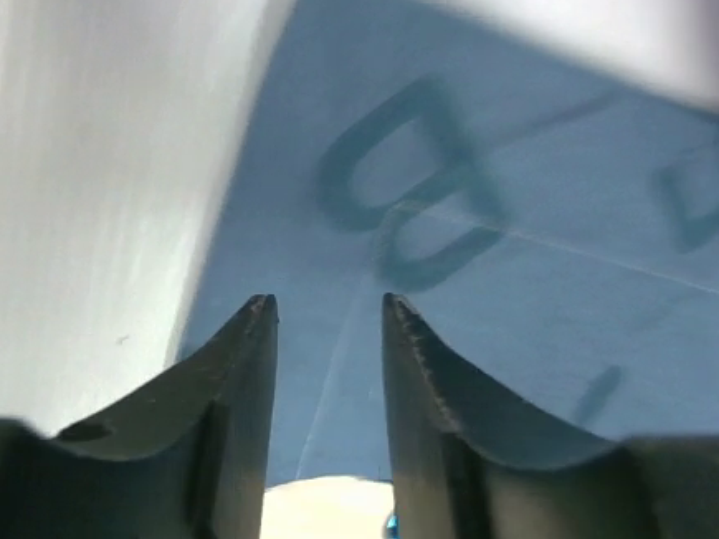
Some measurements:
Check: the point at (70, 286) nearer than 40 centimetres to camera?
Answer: Yep
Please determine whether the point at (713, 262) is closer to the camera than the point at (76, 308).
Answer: Nope
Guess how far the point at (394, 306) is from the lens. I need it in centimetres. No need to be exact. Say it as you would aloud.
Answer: Thirteen centimetres
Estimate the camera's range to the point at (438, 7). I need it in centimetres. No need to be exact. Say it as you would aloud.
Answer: Seventeen centimetres
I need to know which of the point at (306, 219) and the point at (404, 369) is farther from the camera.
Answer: The point at (306, 219)
